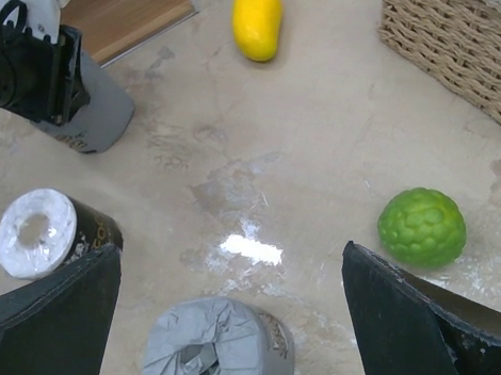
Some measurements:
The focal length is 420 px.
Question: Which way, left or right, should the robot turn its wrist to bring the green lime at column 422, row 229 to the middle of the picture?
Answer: right

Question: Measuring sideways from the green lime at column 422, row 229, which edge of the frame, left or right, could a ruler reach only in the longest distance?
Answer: left

